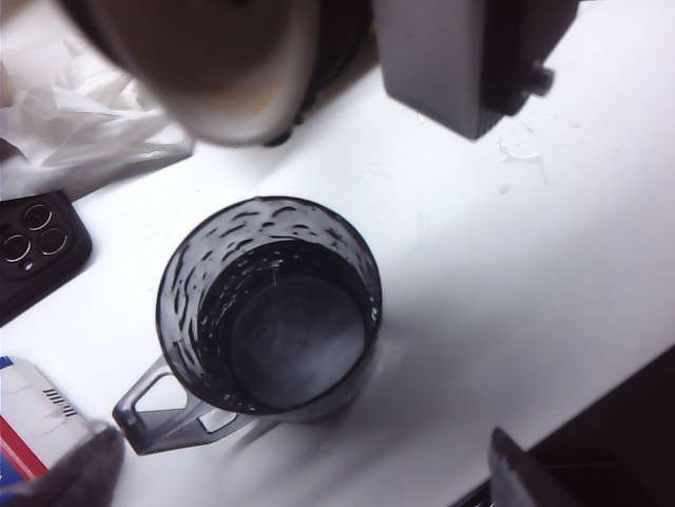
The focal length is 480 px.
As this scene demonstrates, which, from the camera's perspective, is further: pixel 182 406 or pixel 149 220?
pixel 149 220

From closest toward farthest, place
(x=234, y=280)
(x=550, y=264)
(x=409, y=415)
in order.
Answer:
(x=234, y=280)
(x=409, y=415)
(x=550, y=264)

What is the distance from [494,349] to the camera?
0.807 ft

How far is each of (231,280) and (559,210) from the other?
18.6 centimetres

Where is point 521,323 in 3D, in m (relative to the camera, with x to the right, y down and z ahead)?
(0.091, 0.036, 0.250)

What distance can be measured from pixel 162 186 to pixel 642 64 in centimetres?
31.1

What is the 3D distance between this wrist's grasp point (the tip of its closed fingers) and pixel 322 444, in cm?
14.8

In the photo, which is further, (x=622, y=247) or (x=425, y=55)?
(x=622, y=247)

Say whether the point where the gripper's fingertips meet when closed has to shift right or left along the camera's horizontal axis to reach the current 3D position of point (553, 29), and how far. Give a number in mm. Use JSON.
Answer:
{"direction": "right", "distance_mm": 45}

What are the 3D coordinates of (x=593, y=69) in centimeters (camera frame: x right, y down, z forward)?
(15.8, -11.9, 30.8)

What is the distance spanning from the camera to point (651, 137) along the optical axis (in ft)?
0.944

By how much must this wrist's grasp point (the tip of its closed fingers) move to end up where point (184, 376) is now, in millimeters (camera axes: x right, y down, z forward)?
(-44, 2, 63)

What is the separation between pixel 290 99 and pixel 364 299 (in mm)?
147

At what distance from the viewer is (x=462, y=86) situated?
8.7cm

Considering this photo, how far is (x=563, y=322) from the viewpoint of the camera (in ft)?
0.819

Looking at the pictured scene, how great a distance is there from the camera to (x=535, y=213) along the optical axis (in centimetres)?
27.3

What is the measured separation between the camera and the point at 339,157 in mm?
291

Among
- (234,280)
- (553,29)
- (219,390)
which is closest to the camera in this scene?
(553,29)

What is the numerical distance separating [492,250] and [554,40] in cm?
18.9

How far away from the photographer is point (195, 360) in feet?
0.592

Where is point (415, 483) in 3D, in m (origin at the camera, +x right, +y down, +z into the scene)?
(0.032, 0.107, 0.225)

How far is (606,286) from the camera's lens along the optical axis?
0.256 meters

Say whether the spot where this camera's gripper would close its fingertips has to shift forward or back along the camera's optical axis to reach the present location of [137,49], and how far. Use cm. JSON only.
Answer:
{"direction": "back", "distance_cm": 1.7}

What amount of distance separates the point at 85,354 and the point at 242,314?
0.284 feet

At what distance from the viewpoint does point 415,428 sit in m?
0.234

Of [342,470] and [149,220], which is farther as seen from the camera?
[149,220]

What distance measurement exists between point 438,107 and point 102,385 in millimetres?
230
